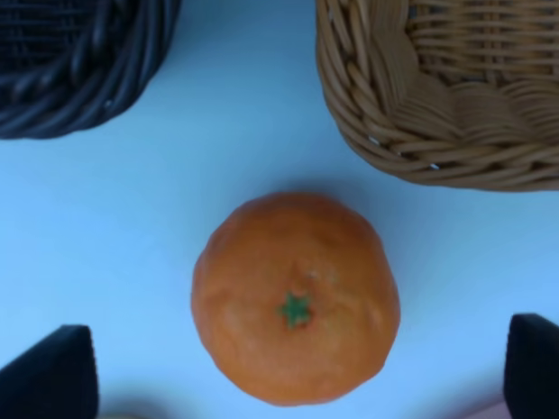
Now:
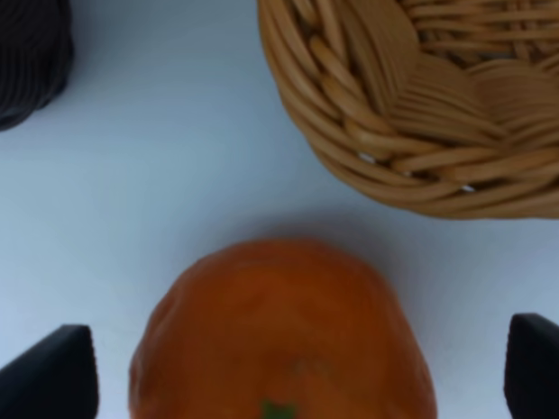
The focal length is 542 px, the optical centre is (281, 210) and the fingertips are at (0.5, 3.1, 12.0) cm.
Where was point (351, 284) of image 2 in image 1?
[353, 226]
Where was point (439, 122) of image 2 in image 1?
[423, 123]
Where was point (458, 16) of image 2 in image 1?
[449, 48]
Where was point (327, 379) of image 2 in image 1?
[329, 282]
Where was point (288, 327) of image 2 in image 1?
[307, 248]
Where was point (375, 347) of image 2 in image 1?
[363, 267]
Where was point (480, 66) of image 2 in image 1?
[460, 85]
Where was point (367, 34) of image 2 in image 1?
[384, 62]
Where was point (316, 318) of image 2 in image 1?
[327, 244]
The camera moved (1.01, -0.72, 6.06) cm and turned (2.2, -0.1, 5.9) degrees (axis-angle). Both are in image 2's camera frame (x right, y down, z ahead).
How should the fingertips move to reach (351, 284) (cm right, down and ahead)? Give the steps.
Match in image 1: (353, 226)
Lens distortion: small
Corrected for the turn = (353, 226) rotated by (-2.2, 0.1, -5.9) degrees = (356, 239)
Parallax in y = 239 − 284 = -45 px
Pixels from centre = 239 − 210 = 29 px
Depth = (focal length × move down − pixels from centre × move ahead) / parallax = (542 × (-0.72) − 29 × 6.06) / (-45) = (-390.24 − 175.74) / (-45) = -565.98 / (-45) = 12.6 cm
Right of the camera = (x − centre x) × depth / focal length = (351 − 281) × 12.6 / 542 = 1.6 cm
Down from the camera = (y − centre y) × depth / focal length = (284 − 210) × 12.6 / 542 = 1.7 cm
Offset = (right, down, depth) − fingertips = (1.6, 1.7, 12.6) − (0.5, 3.1, 12.0) = (1.1, -1.4, 0.6) cm
Is that point where the fingertips would close? maybe
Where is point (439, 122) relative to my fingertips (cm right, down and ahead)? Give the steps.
Match in image 1: (423, 123)
Lens distortion: small
Corrected for the turn = (423, 123) rotated by (-2.2, 0.1, -5.9) degrees = (415, 130)
Parallax in x = 415 − 439 = -24 px
Pixels from centre = 415 − 281 = 134 px
Depth = (focal length × move right − pixels from centre × move ahead) / parallax = (542 × 1.01 − 134 × 6.06) / (-24) = (547.42 − 812.04) / (-24) = -264.62 / (-24) = 11.0 cm
Right of the camera = (x − centre x) × depth / focal length = (439 − 281) × 11.0 / 542 = 3.2 cm
Down from the camera = (y − centre y) × depth / focal length = (122 − 210) × 11.0 / 542 = -1.8 cm
Offset = (right, down, depth) − fingertips = (3.2, -1.8, 11.0) − (0.5, 3.1, 12.0) = (2.7, -4.9, -1.0) cm
Is that point where the fingertips would close? no
